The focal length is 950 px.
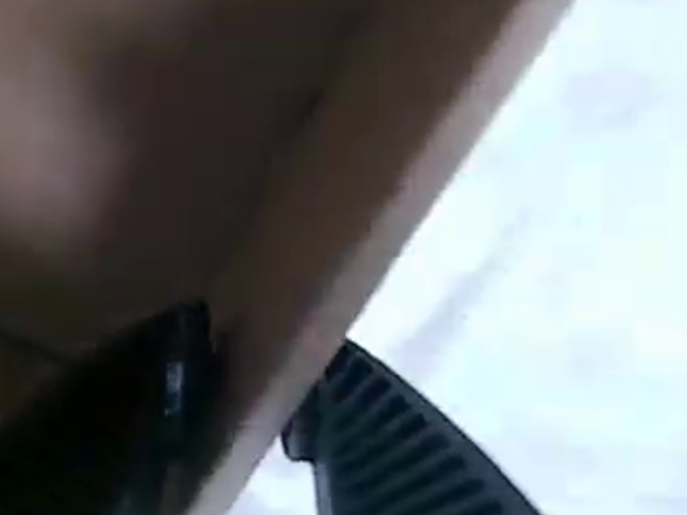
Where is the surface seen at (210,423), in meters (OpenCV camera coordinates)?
(-0.017, 0.021, 0.122)

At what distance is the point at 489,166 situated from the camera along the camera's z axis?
0.514ft

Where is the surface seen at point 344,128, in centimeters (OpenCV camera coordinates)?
(0.0, -1.7, 12.5)

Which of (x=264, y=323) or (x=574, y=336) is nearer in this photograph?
(x=264, y=323)

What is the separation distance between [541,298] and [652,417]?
0.03m

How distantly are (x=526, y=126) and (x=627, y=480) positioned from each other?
7.6 centimetres

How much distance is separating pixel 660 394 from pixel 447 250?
0.05 m

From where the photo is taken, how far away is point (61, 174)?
151 millimetres

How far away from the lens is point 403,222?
0.328 ft

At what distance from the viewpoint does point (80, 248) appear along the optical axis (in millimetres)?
159

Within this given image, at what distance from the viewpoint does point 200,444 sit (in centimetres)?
12.2

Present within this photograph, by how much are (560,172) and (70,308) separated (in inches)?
3.40

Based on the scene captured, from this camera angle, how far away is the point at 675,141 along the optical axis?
15.5 centimetres

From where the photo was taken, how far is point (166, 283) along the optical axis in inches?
6.38

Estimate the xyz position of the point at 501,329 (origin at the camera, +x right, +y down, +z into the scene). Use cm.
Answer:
(2.8, 1.3, 17.2)

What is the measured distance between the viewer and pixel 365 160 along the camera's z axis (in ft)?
0.37

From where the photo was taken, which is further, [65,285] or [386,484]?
[65,285]

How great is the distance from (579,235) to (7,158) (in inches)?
3.74

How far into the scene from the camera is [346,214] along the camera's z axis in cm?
10.9

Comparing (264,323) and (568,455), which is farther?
(568,455)
